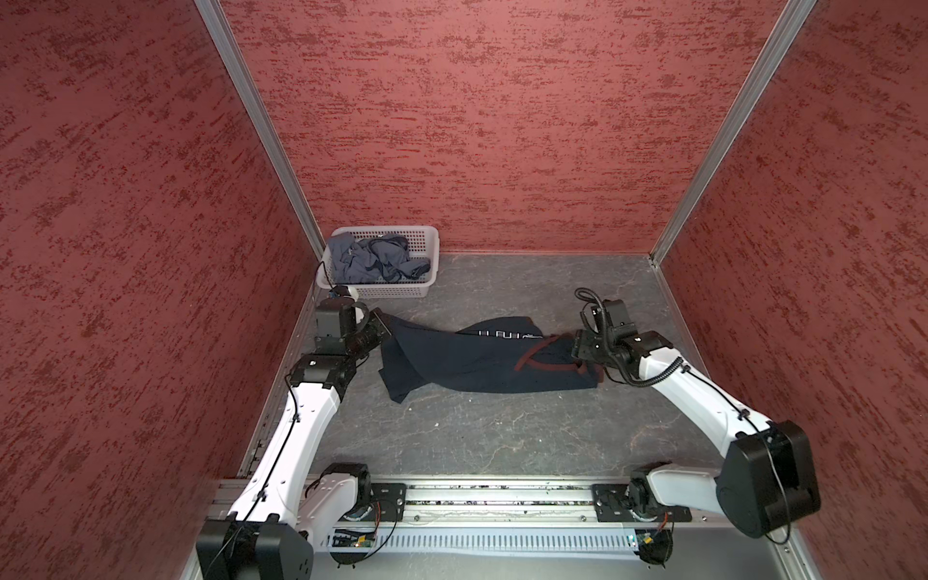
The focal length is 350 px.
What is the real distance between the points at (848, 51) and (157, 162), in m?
1.27
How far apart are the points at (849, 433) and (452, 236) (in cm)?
104.5
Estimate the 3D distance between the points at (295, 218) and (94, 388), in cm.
69.6
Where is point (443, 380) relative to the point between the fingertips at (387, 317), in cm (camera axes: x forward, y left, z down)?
11.1, -11.9, 17.4
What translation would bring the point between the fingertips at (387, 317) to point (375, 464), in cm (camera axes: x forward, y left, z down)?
-0.3, 2.6, 33.6
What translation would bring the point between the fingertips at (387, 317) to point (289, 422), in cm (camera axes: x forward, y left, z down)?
-33.2, 5.0, 11.4
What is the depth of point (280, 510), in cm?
39.8
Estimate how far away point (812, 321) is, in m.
0.70
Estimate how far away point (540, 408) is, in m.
0.90
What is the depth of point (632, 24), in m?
0.74
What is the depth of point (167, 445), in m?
0.64
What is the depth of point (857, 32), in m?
0.63
